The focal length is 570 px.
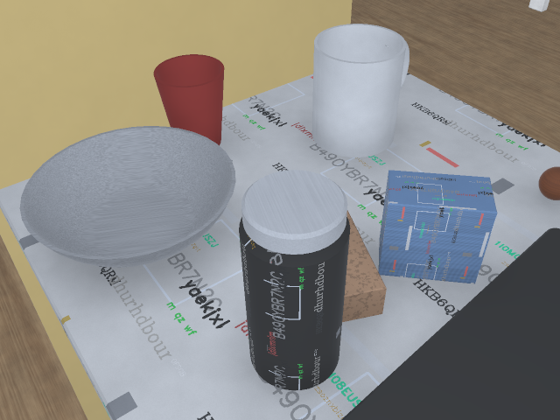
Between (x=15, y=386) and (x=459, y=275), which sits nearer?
(x=459, y=275)

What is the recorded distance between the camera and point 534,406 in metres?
0.36

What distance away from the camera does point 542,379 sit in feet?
1.25

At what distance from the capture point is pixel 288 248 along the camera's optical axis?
0.30m

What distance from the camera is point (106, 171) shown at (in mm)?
549

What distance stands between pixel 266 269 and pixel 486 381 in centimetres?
18.0

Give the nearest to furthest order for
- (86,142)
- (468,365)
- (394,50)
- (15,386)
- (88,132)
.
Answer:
1. (468,365)
2. (86,142)
3. (394,50)
4. (88,132)
5. (15,386)

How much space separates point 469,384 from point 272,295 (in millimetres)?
157

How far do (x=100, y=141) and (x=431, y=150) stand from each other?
338 millimetres

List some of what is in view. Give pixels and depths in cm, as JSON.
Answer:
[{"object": "jar", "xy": [294, 276], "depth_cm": 30.8}, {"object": "cup", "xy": [195, 100], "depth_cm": 54.9}, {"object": "box", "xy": [436, 226], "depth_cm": 42.4}, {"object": "bowl", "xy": [129, 195], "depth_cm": 54.5}]

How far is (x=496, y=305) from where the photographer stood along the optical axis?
0.43 meters

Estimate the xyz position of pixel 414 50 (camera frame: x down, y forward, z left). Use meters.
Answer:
(-0.691, 2.454, -0.581)

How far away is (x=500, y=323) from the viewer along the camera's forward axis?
16.32 inches

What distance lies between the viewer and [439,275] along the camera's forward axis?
45.7 cm

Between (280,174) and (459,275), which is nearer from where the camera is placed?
(280,174)

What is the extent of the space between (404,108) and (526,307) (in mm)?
310

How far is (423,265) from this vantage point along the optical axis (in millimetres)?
453

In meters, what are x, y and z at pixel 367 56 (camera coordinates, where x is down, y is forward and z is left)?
(-0.165, 0.608, -0.093)
